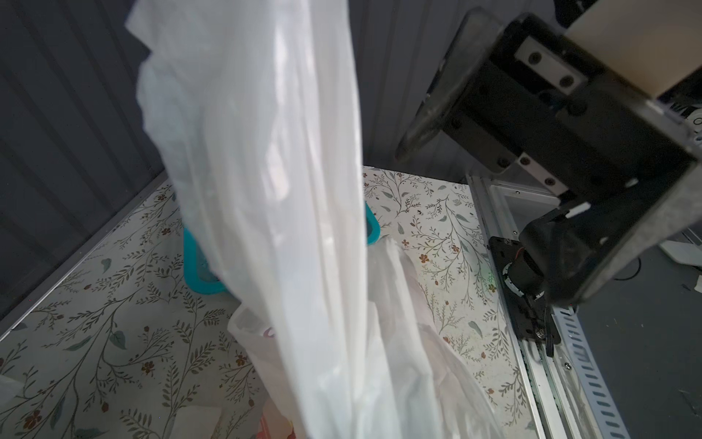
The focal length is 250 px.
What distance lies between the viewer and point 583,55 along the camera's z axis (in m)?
0.113

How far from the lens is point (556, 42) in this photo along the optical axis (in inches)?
4.62

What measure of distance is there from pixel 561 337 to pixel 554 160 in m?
0.419

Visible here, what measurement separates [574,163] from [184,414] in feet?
1.371

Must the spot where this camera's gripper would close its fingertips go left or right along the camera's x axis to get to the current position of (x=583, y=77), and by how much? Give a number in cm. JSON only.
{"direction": "right", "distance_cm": 10.9}

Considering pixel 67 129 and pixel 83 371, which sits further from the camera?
pixel 67 129

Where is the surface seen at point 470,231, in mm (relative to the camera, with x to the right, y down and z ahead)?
(265, 25, 544)

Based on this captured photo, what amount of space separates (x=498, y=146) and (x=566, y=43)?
0.051m

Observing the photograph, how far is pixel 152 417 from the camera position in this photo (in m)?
0.284

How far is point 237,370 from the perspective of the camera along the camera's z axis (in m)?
0.324

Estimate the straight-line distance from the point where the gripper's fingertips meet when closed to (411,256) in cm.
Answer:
40.1

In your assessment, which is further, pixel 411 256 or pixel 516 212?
pixel 516 212

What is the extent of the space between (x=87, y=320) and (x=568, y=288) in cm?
52.6

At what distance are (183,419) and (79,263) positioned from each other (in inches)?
11.99

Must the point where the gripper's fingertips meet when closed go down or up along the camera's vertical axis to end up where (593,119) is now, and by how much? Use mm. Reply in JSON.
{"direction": "up", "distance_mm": 94}

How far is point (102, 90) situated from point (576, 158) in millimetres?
639

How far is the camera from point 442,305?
42.1cm

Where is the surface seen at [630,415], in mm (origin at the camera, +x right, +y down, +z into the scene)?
(398, 260, 348)

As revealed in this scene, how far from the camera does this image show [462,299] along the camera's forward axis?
0.432 m

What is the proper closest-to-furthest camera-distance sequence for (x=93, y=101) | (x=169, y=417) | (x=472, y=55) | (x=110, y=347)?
1. (x=472, y=55)
2. (x=169, y=417)
3. (x=110, y=347)
4. (x=93, y=101)

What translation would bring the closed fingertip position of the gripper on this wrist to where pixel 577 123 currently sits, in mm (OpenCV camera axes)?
(109, -94, 23)

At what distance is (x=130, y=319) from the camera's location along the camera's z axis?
0.348 m

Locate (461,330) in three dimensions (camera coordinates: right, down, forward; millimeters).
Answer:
(179, 169, 397)

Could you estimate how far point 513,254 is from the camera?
1.635 feet

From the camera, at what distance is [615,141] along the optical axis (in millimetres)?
112

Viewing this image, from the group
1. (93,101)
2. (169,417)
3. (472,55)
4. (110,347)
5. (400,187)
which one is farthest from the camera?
(400,187)
